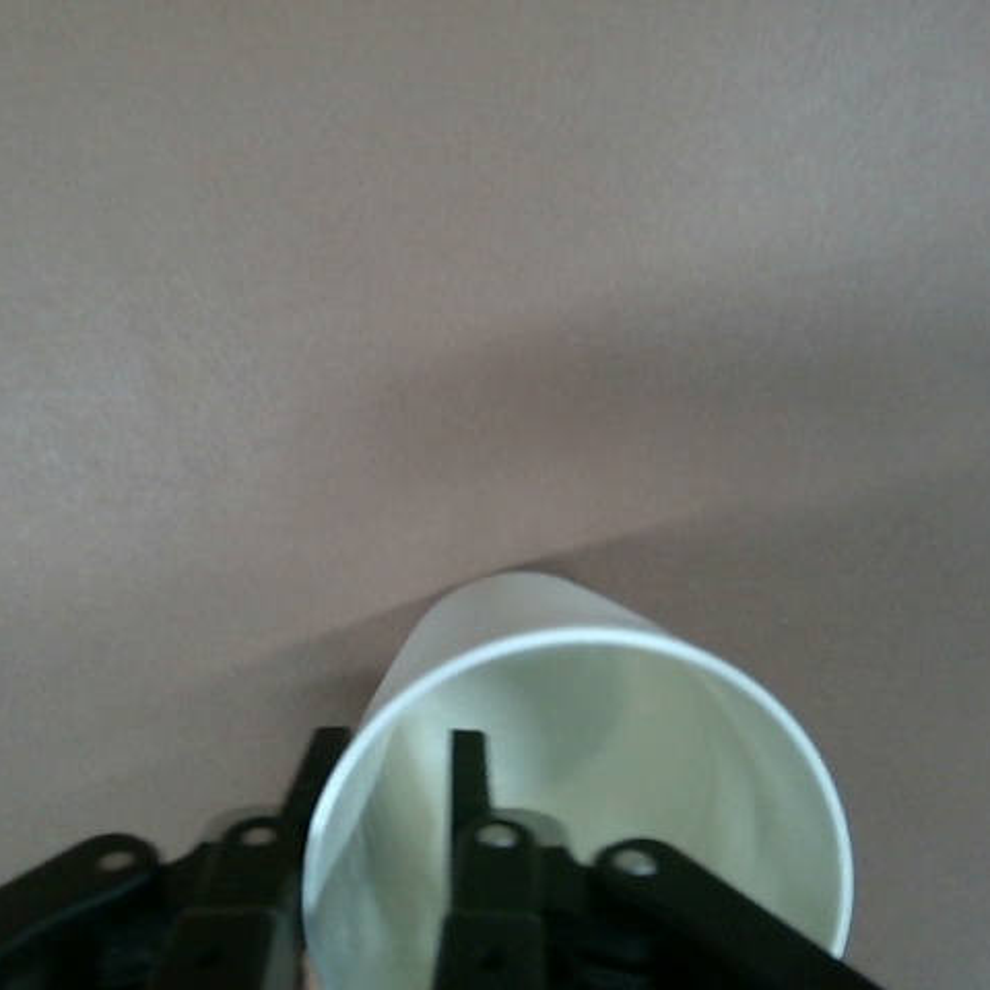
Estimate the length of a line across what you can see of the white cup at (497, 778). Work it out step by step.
Physical size ~ 7.3 cm
Opposite edges: (324, 793), (816, 752)
Size in the image = sqrt((816 - 324)**2 + (793 - 752)**2) = 494 px
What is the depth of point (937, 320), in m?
0.182
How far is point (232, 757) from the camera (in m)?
0.194
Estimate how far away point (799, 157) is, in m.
0.177
